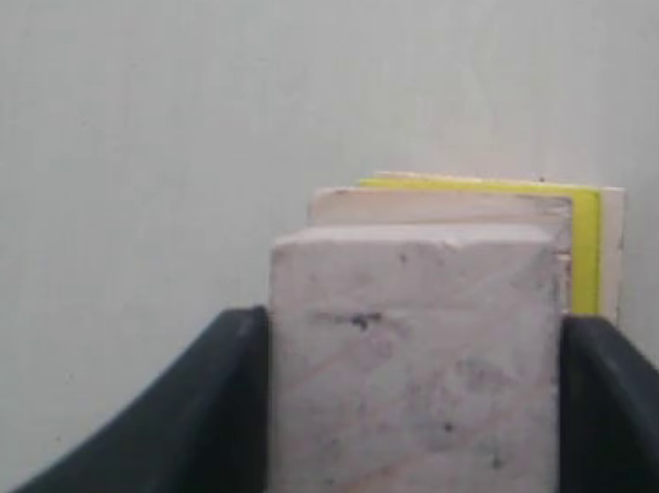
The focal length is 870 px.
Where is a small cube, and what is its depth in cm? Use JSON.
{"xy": [414, 331], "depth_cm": 11.9}
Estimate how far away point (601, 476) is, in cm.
7.8
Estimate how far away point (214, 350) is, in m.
0.099
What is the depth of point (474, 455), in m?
0.115
